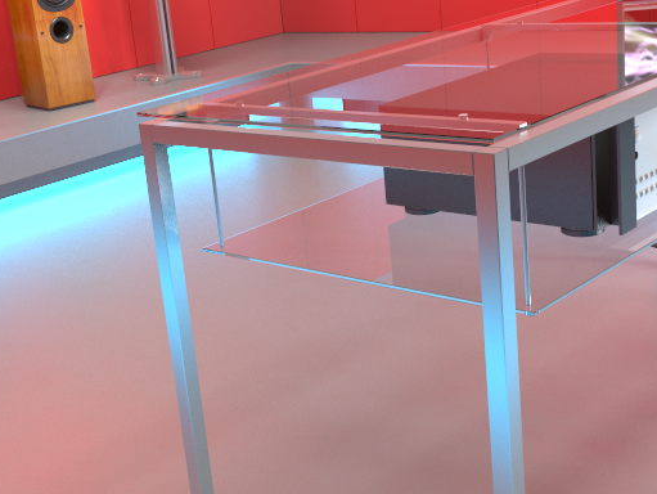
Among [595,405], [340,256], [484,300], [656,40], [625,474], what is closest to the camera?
[484,300]

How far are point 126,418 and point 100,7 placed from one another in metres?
3.21

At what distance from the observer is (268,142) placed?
134 cm

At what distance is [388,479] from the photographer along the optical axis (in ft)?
6.26

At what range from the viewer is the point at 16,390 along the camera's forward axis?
2.39 metres

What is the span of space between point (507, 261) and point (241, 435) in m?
1.03

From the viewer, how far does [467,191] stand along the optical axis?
5.14 feet

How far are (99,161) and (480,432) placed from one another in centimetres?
271

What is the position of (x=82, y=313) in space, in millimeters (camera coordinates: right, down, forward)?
(-614, 166, 2816)

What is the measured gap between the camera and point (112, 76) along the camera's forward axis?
5035 millimetres

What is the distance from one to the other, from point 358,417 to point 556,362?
0.44 metres

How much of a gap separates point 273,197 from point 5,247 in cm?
87

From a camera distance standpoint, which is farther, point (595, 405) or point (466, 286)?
point (595, 405)

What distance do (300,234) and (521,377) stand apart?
0.79 m

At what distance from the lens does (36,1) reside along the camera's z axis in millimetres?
4174

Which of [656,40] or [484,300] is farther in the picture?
[656,40]

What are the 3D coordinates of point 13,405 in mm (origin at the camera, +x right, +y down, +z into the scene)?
(-649, 328, 2312)

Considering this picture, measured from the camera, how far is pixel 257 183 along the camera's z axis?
3.92 m

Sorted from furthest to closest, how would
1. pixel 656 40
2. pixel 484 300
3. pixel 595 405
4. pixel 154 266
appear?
1. pixel 154 266
2. pixel 595 405
3. pixel 656 40
4. pixel 484 300

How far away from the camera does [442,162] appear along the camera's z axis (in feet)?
3.89

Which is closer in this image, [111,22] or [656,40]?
[656,40]

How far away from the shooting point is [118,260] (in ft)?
10.5

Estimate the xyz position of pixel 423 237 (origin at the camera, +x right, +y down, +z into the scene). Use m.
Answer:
(0.13, -0.01, 1.55)
